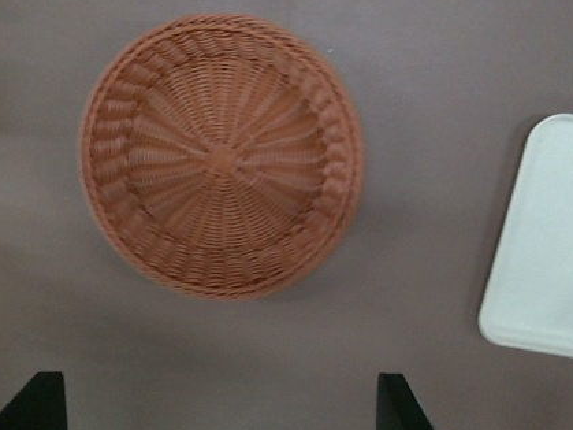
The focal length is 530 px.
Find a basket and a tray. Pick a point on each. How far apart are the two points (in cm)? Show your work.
Basket: pixel (222, 156), depth ≈ 58.4 cm
Tray: pixel (569, 247), depth ≈ 58.6 cm
Gap in the image plane ≈ 39.8 cm
Depth gap = 58.6 - 58.4 = 0.2 cm
Total distance = sqrt(gap in the image plane^2 + depth gap^2) = sqrt(39.8^2 + 0.2^2) = 39.8 cm
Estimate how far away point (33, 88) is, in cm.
59.3
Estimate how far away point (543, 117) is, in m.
0.558
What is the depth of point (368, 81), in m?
0.564
